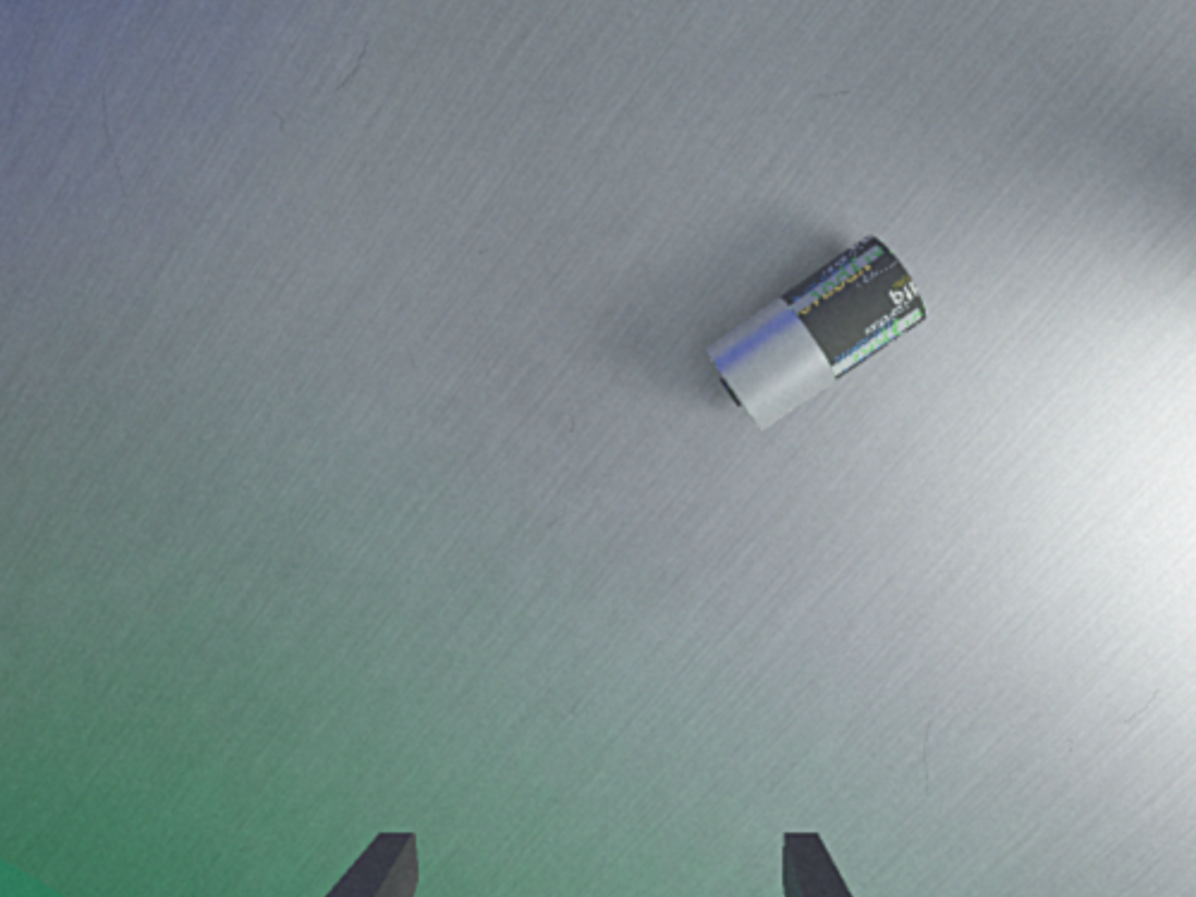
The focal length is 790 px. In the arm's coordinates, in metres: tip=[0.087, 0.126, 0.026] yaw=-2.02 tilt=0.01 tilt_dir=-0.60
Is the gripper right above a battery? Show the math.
Battery: at (819, 331)
Where the gripper would land: (630, 571)
Gap right in the picture ~ 0.048 m
Gap up in the picture ~ 0.072 m
Picture right, in the arm's axes = (cos(yaw), sin(yaw)) = (cos(-2.02), sin(-2.02)) = (-0.434, -0.901)
Picture up, in the arm's axes = (-sin(yaw), cos(yaw)) = (0.901, -0.434)
Move = gap right * picture right + gap up * picture up = 0.048 * (-0.434, -0.901) + 0.072 * (0.901, -0.434) = (0.044, -0.074) m
Goal = tip + move = (0.087, 0.126) + (0.044, -0.074) = (0.131, 0.052) m
Length of the move = sqrt(0.044**2 + (-0.074)**2) = 0.086 m
Lined up (within 0.02 m)? 0.086 >= 0.02, so no
